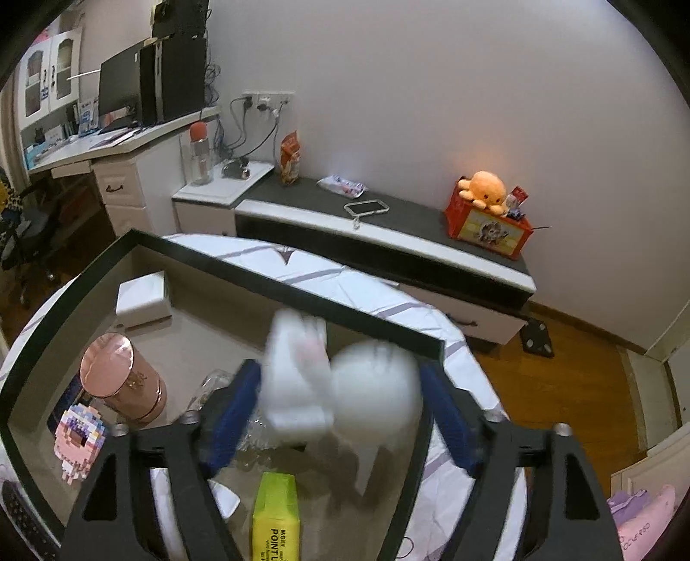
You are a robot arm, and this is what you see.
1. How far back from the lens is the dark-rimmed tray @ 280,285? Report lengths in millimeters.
About 169 mm
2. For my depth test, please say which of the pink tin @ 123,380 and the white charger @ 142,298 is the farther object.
The white charger
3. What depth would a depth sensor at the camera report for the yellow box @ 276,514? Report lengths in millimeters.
About 105 mm
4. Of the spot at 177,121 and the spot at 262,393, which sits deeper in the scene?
The spot at 177,121
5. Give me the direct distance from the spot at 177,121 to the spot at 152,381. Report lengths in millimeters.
About 1040 mm
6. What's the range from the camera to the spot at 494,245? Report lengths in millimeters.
About 915 mm
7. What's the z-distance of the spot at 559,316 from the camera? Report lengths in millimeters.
About 1286 mm
